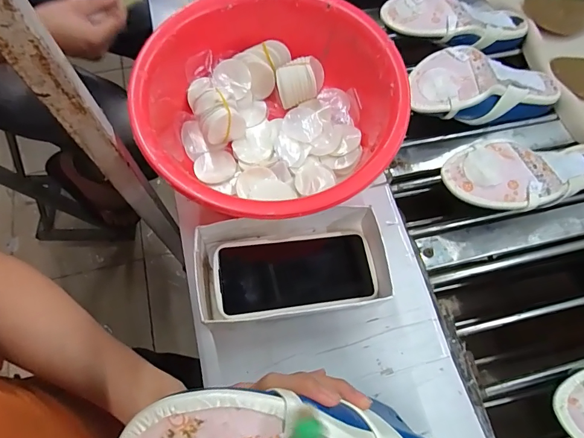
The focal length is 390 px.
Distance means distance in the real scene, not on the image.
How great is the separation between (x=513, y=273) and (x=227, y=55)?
644mm

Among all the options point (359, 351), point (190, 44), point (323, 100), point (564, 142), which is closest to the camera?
point (359, 351)

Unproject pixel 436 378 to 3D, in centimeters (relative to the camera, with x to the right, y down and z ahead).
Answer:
(14.7, 16.2, 39.7)

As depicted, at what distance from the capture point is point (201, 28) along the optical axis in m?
0.46

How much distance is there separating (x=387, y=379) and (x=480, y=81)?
0.39 meters

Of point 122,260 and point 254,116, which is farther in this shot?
point 122,260

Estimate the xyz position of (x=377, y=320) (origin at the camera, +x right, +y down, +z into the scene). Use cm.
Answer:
(9.2, 10.9, 41.9)

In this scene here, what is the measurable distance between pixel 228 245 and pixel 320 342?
0.461ft

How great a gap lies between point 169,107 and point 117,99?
18.9 cm

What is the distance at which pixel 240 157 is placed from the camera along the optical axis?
46.6cm

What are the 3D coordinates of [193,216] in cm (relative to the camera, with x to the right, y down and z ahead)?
(-11.5, -0.3, 45.5)

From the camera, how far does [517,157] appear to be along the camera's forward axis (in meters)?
0.46

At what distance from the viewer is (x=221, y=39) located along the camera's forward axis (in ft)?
1.56

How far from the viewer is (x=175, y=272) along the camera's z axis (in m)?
1.26

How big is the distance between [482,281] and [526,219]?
0.25 m

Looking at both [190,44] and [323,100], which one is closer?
[190,44]

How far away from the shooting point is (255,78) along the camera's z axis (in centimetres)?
48.7

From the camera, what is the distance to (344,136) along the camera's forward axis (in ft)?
1.58

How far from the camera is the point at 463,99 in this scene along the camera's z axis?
493 millimetres

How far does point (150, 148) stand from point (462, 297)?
607 millimetres

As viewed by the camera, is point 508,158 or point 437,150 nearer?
point 508,158

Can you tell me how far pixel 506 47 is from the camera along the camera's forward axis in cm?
63.1

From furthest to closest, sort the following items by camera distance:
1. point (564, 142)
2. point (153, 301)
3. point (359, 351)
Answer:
point (153, 301), point (564, 142), point (359, 351)
